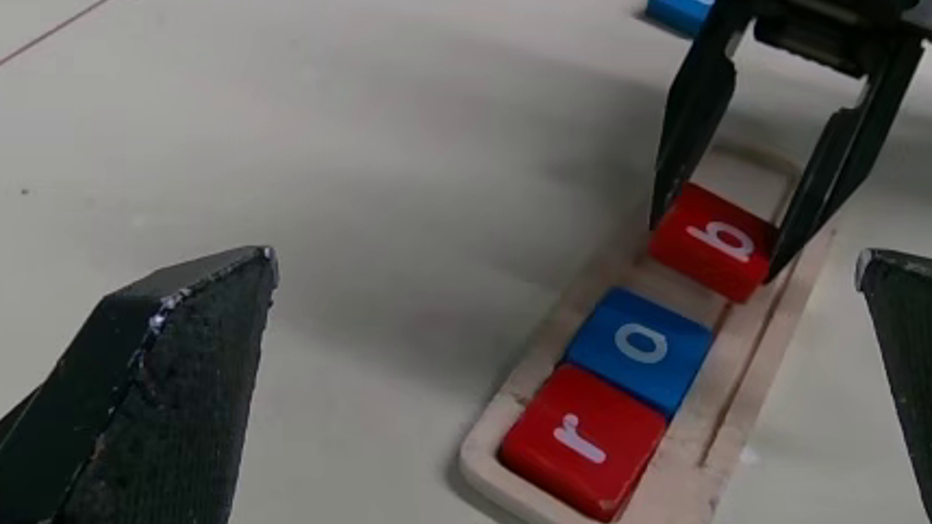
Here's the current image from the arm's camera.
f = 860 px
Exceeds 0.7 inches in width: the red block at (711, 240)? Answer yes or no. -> Yes
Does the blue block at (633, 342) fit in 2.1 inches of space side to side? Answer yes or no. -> Yes
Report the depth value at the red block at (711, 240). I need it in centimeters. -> Approximately 23.3 centimeters.
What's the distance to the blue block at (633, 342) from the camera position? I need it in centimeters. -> Maybe 22.7 centimeters.
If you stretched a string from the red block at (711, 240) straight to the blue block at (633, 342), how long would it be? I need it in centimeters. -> I'd say 3.6 centimeters.
